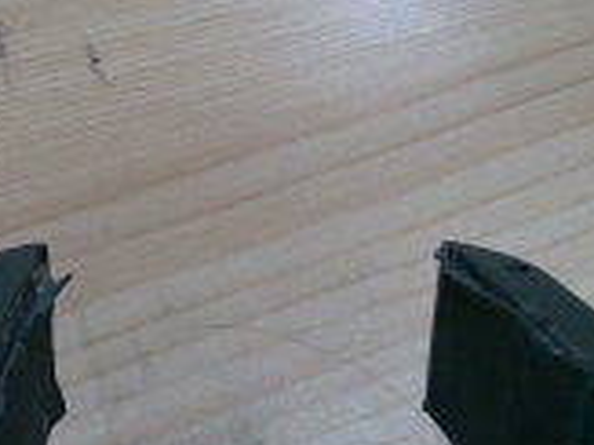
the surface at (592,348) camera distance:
8.0 centimeters
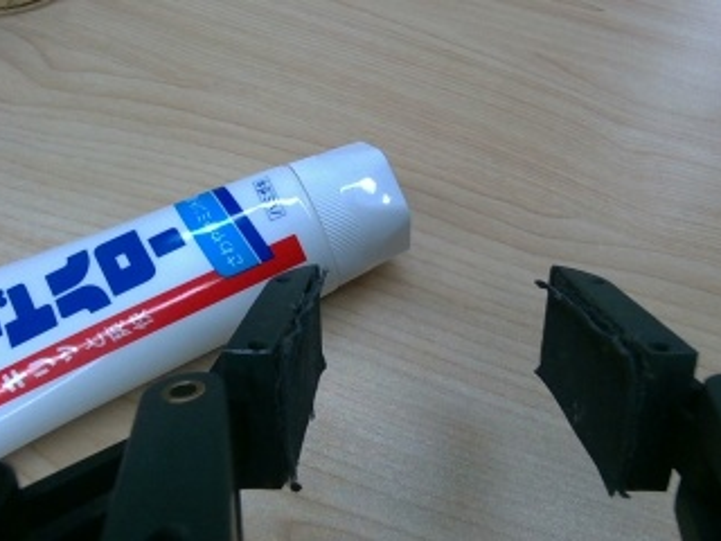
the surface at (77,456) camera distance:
13.1 centimeters
